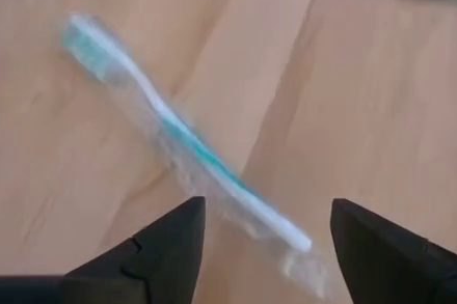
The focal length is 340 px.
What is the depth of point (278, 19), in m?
0.200
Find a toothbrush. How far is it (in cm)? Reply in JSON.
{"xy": [95, 47], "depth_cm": 17.5}
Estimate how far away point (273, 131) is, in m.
0.173
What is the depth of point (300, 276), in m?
0.150
